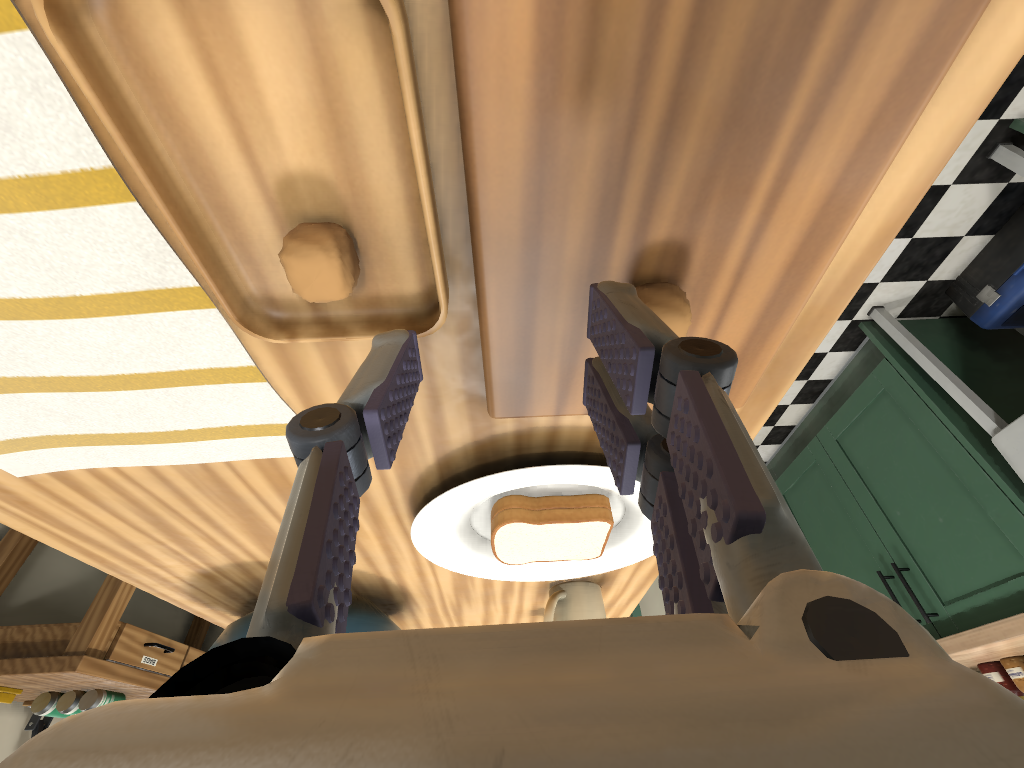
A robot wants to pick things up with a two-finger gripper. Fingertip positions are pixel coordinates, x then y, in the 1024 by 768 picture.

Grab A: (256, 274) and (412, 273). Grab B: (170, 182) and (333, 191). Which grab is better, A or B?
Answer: A

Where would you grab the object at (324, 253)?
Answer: [[272, 249], [382, 252]]

